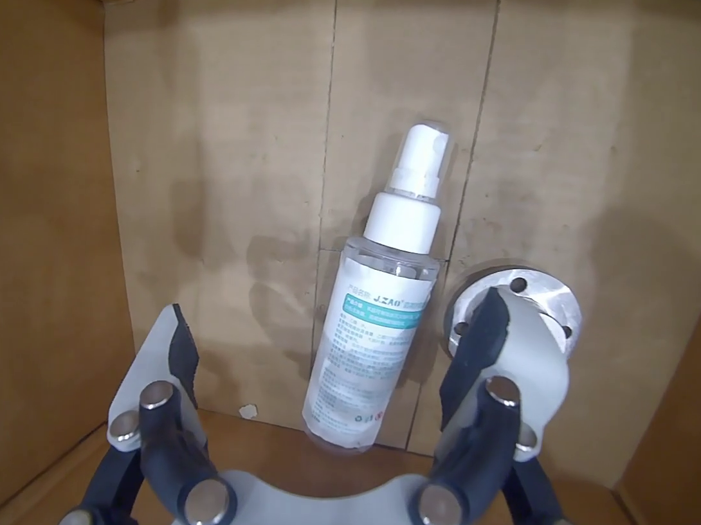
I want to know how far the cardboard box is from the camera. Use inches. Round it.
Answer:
about 5 inches
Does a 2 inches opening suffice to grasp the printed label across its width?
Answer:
yes
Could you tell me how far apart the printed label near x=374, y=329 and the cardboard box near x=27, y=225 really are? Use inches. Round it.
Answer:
about 6 inches
